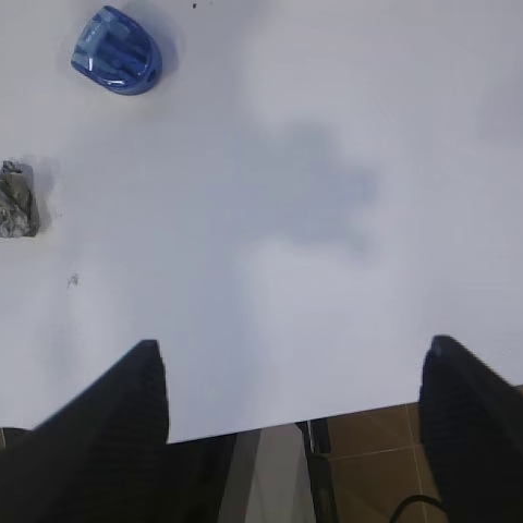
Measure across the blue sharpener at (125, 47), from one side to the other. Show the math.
Actual size ≈ 3.5 cm
Edge pixels: (102, 85), (139, 25)
Apparent size = √((139 - 102)² + (85 - 25)²) = 70 px
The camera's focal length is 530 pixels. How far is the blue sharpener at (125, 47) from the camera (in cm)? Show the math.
Depth = focal length · actual size / apparent size = 530 · 3.5 / 70 = 26.5 cm
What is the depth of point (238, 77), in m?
0.280
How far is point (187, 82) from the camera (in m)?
0.281
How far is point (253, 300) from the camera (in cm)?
28.6
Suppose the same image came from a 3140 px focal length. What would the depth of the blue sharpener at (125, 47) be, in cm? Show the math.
Depth = focal length · actual size / apparent size = 3140 · 3.5 / 70 = 157.0 cm
